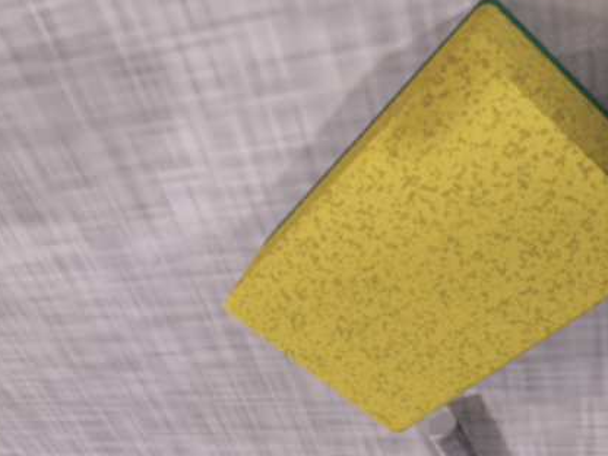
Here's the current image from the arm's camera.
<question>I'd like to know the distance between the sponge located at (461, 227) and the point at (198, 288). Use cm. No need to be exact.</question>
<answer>Around 10 cm, point to point.</answer>
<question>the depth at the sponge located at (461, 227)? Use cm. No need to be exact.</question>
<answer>Its depth is about 12 cm.</answer>
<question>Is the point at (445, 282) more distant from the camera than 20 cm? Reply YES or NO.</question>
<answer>NO</answer>
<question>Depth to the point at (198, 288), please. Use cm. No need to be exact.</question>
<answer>Around 19 cm.</answer>
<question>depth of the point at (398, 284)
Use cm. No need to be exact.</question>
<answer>Roughly 13 cm from the viewpoint.</answer>
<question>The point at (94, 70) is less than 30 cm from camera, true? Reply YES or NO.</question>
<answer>YES</answer>
